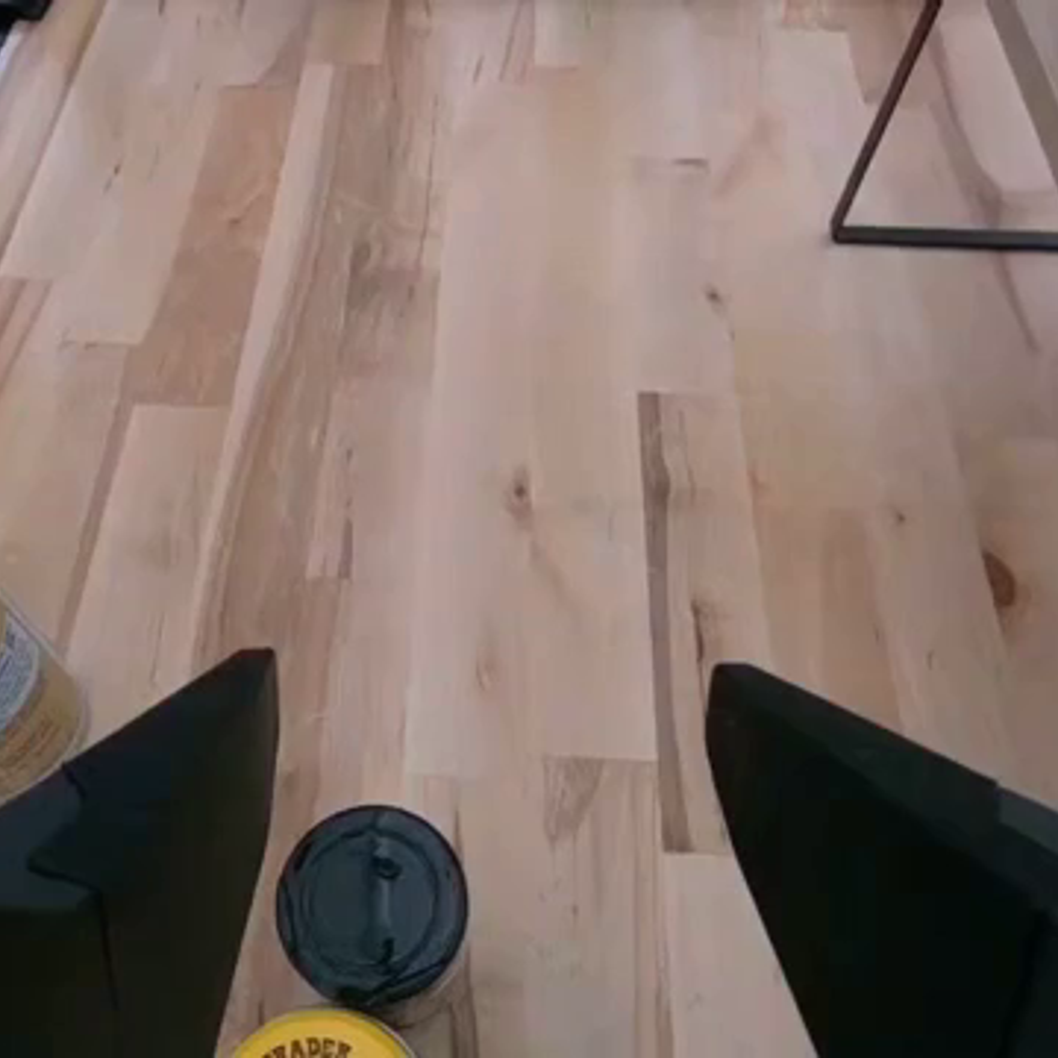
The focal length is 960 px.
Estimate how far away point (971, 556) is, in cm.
37.3
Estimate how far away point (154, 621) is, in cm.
37.1
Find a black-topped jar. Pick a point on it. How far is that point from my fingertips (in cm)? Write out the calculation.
Where the fingertips would meet: pixel (503, 697), depth ≈ 10.9 cm
Black-topped jar: pixel (368, 894), depth ≈ 21.7 cm
Forward = object depth - fingertip depth = 21.7 - 10.9 = 10.8 cm
Right of the fingertips ≈ -2.0 cm
Down from the fingertips ≈ 6.4 cm
Distance = √(forward² + right² + down²) = √(10.8² + (-2.0)² + 6.4²) = 12.7 cm
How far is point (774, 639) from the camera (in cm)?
35.9
